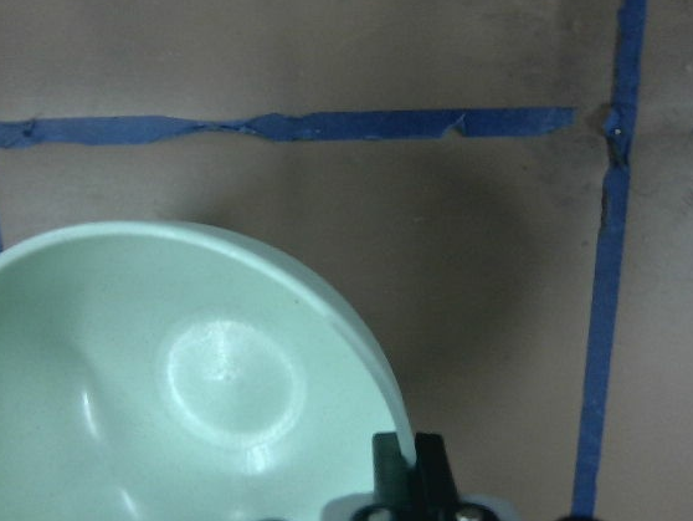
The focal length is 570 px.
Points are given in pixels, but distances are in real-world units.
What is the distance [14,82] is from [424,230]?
0.16m

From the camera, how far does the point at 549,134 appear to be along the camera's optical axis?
0.20m

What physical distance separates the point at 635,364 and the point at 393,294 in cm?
10.2

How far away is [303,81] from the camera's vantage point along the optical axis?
0.20m

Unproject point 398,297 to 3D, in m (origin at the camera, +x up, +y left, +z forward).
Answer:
(-0.015, -0.020, 0.223)

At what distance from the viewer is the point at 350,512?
12.2cm

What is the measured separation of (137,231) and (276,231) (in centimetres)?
6.5

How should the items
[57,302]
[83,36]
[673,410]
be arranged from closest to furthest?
[57,302] → [83,36] → [673,410]

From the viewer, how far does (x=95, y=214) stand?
0.22 metres

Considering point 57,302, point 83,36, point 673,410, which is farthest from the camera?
point 673,410

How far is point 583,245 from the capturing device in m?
0.21

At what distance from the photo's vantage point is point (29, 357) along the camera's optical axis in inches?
7.22

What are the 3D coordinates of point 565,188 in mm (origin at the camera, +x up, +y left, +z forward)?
(27, -81, 209)

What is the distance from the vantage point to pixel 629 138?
204 mm

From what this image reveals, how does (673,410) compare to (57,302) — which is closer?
(57,302)

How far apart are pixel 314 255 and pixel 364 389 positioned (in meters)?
0.06

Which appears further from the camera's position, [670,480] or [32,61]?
[670,480]

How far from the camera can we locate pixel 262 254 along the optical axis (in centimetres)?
16.0

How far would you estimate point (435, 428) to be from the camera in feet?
0.78

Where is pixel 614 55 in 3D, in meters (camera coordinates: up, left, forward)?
(0.072, -0.094, 0.197)

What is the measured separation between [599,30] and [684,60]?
0.03m

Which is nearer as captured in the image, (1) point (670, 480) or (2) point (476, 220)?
(2) point (476, 220)

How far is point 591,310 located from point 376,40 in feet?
0.43
